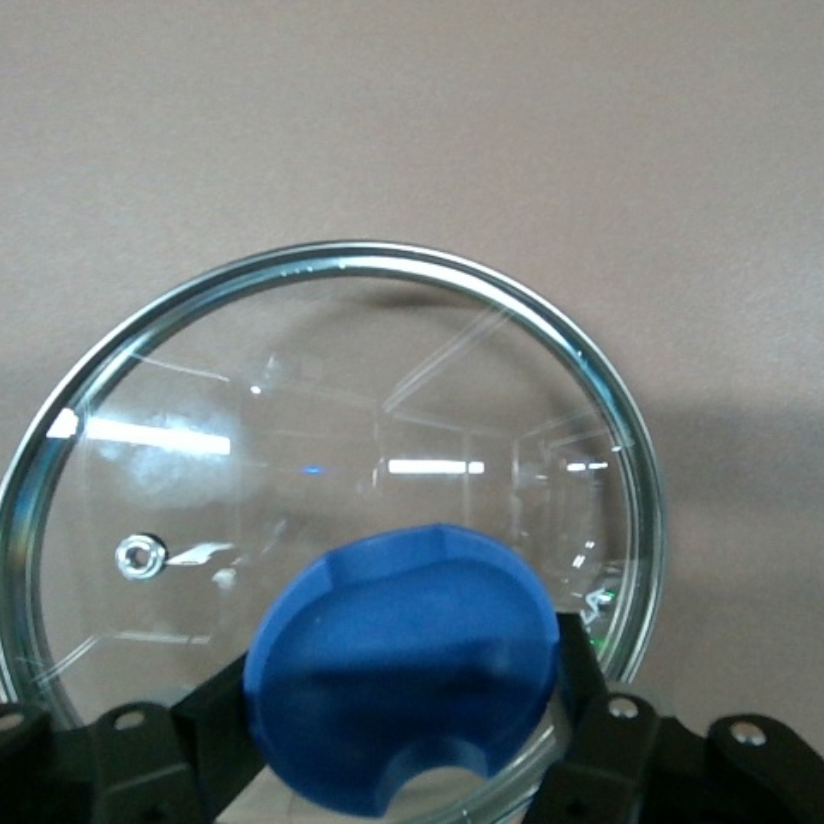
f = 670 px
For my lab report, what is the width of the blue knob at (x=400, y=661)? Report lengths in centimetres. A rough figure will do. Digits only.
6
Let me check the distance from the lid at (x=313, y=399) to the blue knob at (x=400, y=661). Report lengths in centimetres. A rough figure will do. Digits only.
10
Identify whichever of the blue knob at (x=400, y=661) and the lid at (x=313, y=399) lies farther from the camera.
lid
